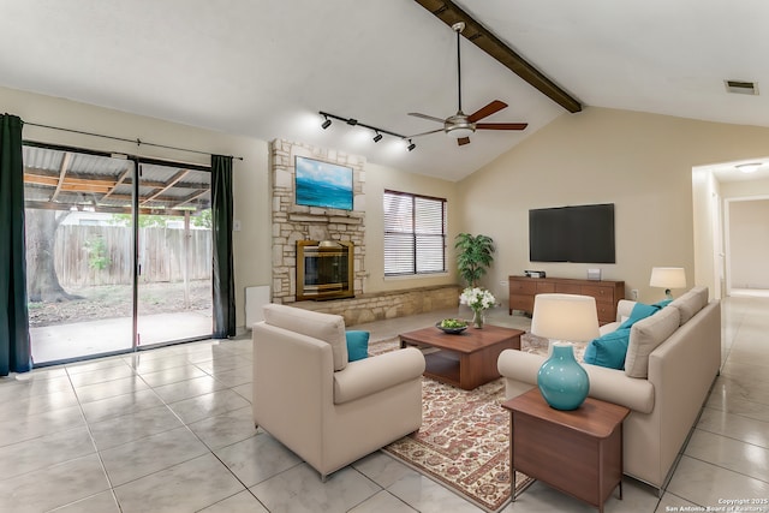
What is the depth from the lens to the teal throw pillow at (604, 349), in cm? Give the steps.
Edge pixels: (585, 349), (627, 349)
Actual span parallel to the image plane ≈ 24.6 cm
Span in pixels = 627 − 585 = 42 px
Focal length ≈ 370 px
Distance = focal length × actual span ÷ span in pixels = 370 × 24.6 ÷ 42 = 216.7 cm
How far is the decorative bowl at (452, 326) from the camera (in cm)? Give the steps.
Edge pixels: (435, 325), (468, 327)
Actual span parallel to the image plane ≈ 34.6 cm
Span in pixels = √((468 − 435)² + (327 − 325)²) = 33 px
Distance = focal length × actual span ÷ span in pixels = 370 × 34.6 ÷ 33 = 387.9 cm
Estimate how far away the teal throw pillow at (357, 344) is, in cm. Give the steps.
Edge pixels: (357, 330), (357, 361)
Actual span parallel to the image plane ≈ 19.7 cm
Span in pixels = 361 − 330 = 31 px
Distance = focal length × actual span ÷ span in pixels = 370 × 19.7 ÷ 31 = 235.1 cm
